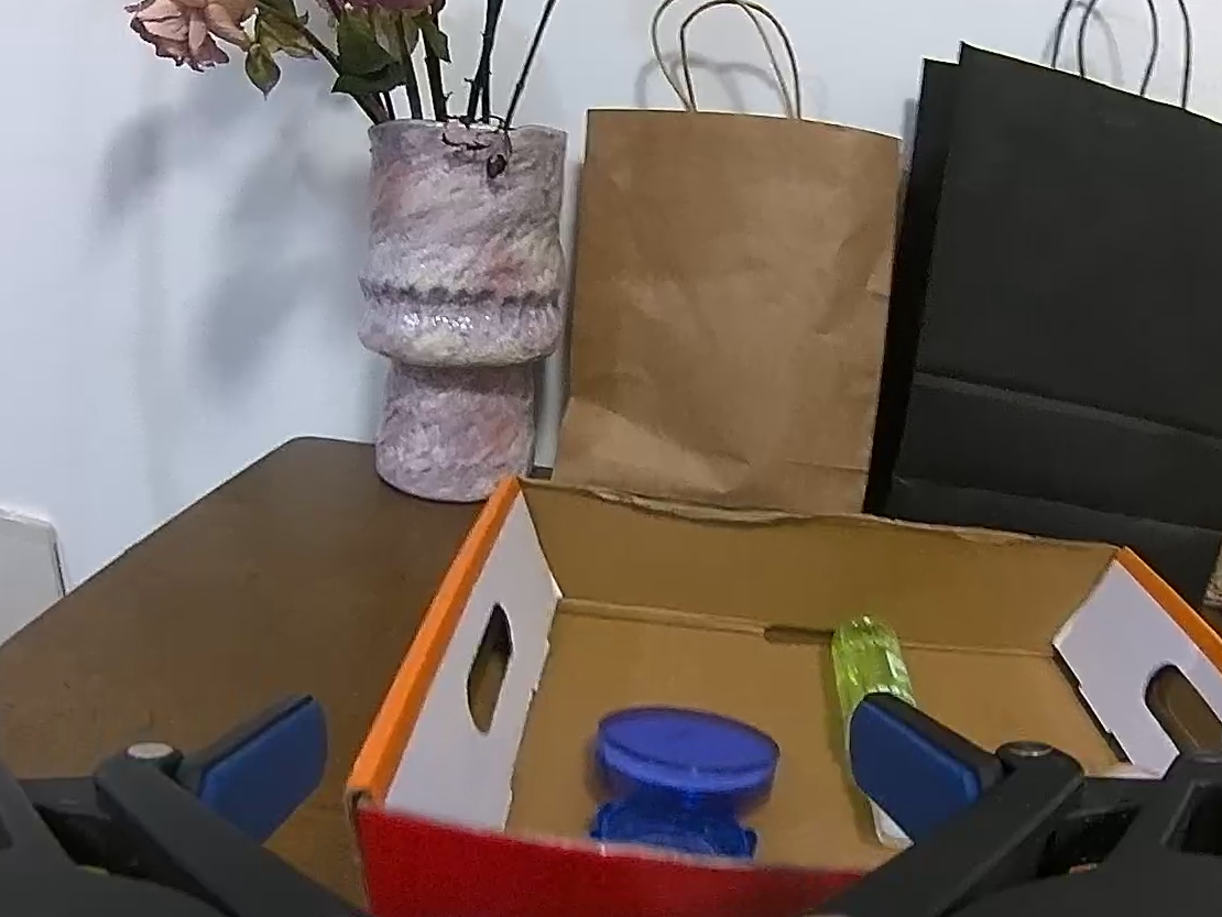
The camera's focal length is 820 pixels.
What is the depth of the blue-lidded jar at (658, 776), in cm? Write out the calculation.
True span ≈ 6.0 cm
Edge pixels: (596, 767), (767, 793)
Span in the image = √((767 − 596)² + (793 − 767)²) = 173 px
Depth = focal length × true span ÷ span in the image = 820 × 6.0 ÷ 173 = 28.4 cm
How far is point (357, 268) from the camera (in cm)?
60.8
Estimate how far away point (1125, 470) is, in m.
0.443
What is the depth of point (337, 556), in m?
0.453
